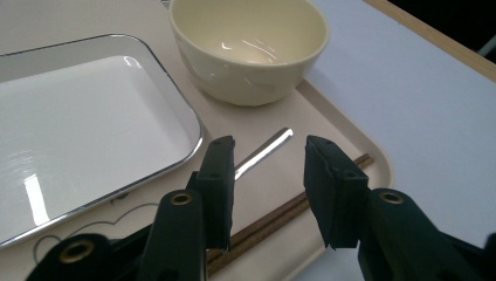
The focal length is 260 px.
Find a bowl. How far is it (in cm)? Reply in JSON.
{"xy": [252, 42], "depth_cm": 25.9}
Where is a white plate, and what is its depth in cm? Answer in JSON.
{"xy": [101, 127], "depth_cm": 19.2}
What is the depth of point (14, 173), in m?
0.16
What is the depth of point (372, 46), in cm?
31.7
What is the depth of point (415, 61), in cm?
31.0
